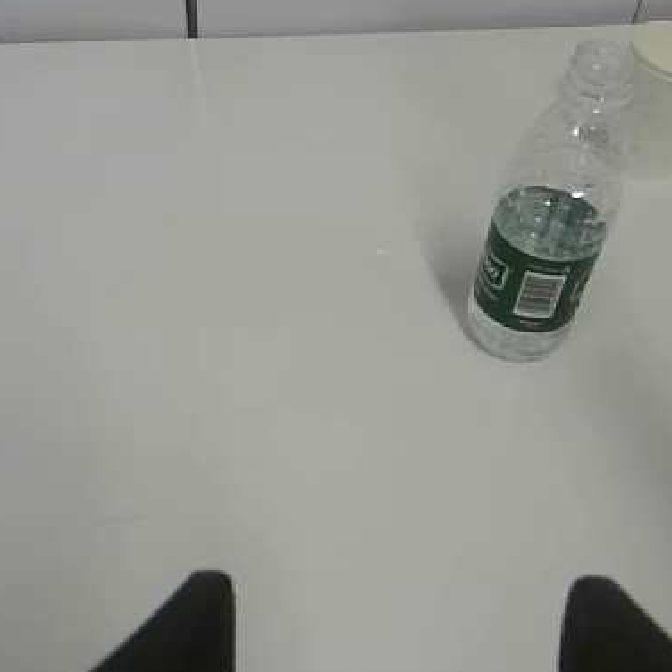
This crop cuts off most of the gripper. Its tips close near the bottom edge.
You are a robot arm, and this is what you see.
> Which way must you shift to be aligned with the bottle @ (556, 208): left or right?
Right
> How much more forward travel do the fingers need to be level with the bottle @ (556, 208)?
11.4 in
